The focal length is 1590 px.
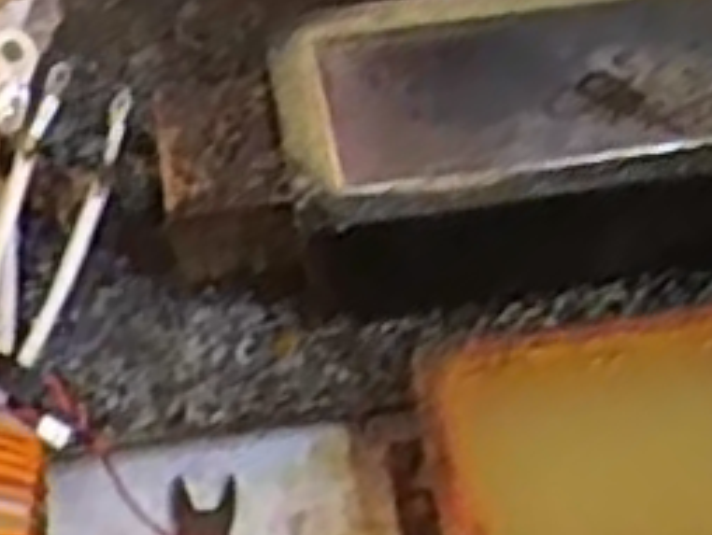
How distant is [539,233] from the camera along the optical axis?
2.512 ft

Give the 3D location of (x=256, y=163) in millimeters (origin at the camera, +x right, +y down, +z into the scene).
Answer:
(-47, -49, 757)

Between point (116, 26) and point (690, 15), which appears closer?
point (690, 15)

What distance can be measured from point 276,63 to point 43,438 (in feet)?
0.748

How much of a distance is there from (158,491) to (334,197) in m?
0.156

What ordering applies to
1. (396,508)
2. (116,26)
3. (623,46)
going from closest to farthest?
(396,508) < (623,46) < (116,26)

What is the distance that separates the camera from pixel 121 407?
76.3cm

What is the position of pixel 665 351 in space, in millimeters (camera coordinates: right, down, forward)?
(141, 38, 718)

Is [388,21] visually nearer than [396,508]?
No

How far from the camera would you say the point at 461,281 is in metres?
0.791

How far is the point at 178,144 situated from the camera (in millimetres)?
783

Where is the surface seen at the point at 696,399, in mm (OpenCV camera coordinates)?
(158, 61, 730)

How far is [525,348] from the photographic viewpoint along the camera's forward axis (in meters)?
0.713

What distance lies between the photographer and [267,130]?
2.551 ft

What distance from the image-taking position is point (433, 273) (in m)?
0.781

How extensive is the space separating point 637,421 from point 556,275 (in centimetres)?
9.6

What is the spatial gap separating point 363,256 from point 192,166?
0.302 feet

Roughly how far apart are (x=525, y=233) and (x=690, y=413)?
116mm

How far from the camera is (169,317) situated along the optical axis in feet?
2.605

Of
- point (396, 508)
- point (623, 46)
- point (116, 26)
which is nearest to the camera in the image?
point (396, 508)

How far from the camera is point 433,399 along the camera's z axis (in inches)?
26.65

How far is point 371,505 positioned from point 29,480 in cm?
15.5
